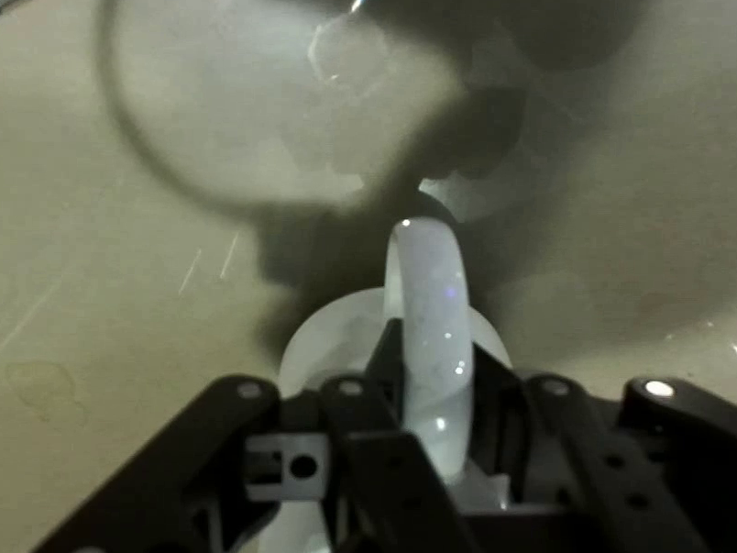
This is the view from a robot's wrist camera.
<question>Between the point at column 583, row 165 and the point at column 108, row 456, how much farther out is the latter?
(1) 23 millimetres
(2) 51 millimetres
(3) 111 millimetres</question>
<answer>2</answer>
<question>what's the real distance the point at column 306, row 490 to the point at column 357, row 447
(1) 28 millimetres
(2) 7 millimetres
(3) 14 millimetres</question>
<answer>1</answer>
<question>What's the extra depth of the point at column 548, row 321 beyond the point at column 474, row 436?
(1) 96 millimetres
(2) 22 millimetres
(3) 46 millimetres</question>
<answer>1</answer>
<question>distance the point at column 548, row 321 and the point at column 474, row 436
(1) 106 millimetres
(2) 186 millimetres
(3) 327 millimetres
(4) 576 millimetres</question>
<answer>1</answer>
